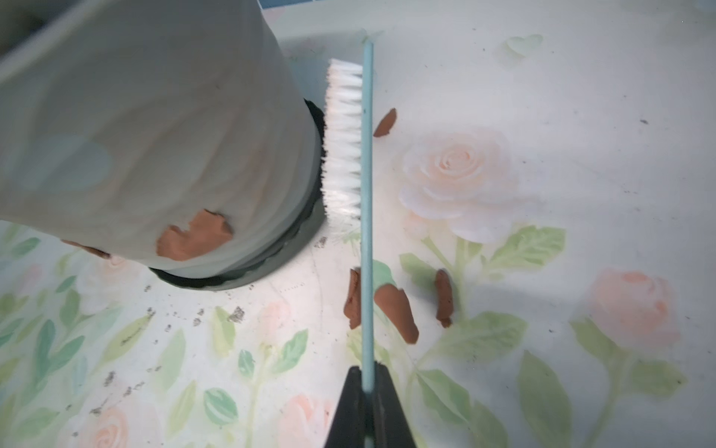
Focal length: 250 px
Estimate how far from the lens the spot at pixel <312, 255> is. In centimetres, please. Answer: That's 22.7 centimetres.
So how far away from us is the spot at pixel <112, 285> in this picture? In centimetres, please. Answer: Estimated at 27.5 centimetres.
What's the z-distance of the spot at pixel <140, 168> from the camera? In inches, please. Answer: About 4.8 inches.
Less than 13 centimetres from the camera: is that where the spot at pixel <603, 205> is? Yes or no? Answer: No
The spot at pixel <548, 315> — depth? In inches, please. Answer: The camera is 6.5 inches from the spot at pixel <548, 315>.
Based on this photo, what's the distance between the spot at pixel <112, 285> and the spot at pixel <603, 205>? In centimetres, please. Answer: I get 46.6 centimetres.
